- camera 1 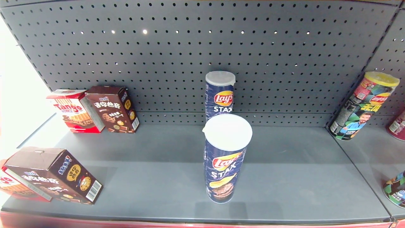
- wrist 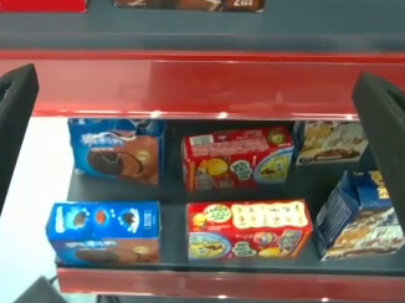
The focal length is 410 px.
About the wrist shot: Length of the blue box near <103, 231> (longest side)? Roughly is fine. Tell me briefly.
Approximately 13 cm.
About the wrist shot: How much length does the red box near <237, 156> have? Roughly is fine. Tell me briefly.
14 cm end to end.
